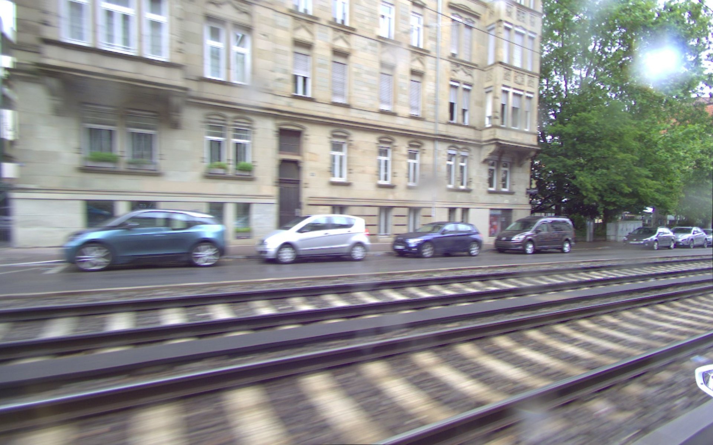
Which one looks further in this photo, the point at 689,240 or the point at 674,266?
the point at 689,240

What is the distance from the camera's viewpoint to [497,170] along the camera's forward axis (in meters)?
23.2

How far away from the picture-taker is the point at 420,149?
20071 mm

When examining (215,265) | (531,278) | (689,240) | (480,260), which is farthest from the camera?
(689,240)

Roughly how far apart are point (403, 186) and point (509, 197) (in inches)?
340

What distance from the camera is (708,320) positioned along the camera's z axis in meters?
6.03

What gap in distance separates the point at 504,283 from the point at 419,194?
38.4ft

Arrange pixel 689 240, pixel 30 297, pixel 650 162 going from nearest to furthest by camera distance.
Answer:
pixel 30 297 < pixel 650 162 < pixel 689 240

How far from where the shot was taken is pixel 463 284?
27.7ft

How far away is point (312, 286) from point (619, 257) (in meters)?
13.2

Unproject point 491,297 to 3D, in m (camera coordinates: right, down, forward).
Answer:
(2.55, 1.34, 7.01)

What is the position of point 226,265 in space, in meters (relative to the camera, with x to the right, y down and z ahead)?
(-3.78, 1.11, 10.42)

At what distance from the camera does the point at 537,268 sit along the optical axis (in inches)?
407

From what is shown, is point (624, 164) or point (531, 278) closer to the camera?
point (531, 278)

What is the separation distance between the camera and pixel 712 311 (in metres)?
6.74

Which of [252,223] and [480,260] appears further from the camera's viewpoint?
[252,223]

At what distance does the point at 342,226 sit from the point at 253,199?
4942 millimetres

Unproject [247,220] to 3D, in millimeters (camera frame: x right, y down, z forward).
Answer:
(-4831, -198, 15830)

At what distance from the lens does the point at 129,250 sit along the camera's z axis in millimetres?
9342

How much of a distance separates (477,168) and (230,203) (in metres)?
14.6

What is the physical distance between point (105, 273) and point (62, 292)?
386 centimetres

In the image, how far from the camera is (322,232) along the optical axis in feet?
39.5

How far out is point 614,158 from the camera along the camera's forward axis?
849 inches
